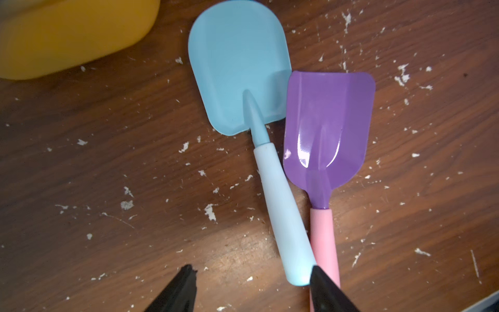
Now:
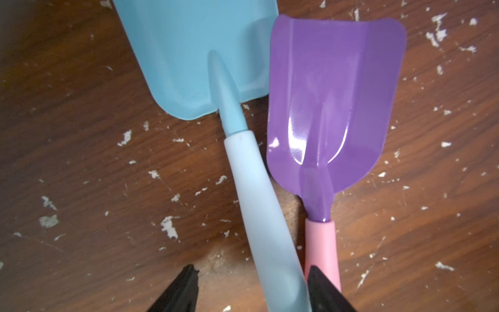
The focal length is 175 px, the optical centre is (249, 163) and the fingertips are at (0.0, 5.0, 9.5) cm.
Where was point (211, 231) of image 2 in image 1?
[240, 216]
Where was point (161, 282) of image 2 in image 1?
[201, 254]
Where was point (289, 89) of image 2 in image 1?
[298, 116]
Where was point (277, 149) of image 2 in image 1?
[289, 156]
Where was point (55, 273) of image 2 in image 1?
[127, 244]
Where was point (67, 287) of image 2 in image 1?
[134, 255]
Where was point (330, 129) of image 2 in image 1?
[327, 143]
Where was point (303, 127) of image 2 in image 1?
[308, 141]
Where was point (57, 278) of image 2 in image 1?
[127, 248]
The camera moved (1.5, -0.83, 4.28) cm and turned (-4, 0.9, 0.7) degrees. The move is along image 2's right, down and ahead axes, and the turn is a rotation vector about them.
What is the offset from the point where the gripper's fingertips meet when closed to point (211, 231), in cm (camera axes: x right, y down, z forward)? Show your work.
Same point in image 1: (240, 216)
Lens distortion: small
Corrected for the turn = (240, 216) rotated by (4, -0.9, -0.7) degrees = (238, 203)
Shift in y = 203 − 231 = -28 px
Pixels from centre = 203 − 163 = 40 px
Depth = (focal length × move down − pixels from centre × move ahead) ÷ shift = (175 × (-0.83) − 40 × 4.28) ÷ (-28) = (-145.25 − 171.2) ÷ (-28) = -316.45 ÷ (-28) = 11.3 cm
Right of the camera ≈ -2.4 cm
Down from the camera ≈ 4.1 cm
From the fingertips = (right, down, depth) − fingertips = (-2.4, 4.1, 11.3) − (0.0, 5.0, 9.5) = (-2.4, -0.9, 1.8) cm
Would closing now pinch that exact spot? no
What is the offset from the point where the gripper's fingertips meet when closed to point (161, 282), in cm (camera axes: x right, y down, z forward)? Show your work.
Same point in image 1: (201, 254)
Lens distortion: small
Corrected for the turn = (201, 254) rotated by (4, -0.9, -0.7) degrees = (201, 240)
Shift in y = 240 − 282 = -42 px
Pixels from centre = 240 − 163 = 77 px
Depth = (focal length × move down − pixels from centre × move ahead) ÷ shift = (175 × (-0.83) − 77 × 4.28) ÷ (-42) = (-145.25 − 329.56) ÷ (-42) = -474.81 ÷ (-42) = 11.3 cm
Right of the camera ≈ -5.7 cm
Down from the camera ≈ 7.2 cm
From the fingertips = (right, down, depth) − fingertips = (-5.7, 7.2, 11.3) − (0.0, 5.0, 9.5) = (-5.7, 2.2, 1.8) cm
Would closing now pinch that exact spot? no
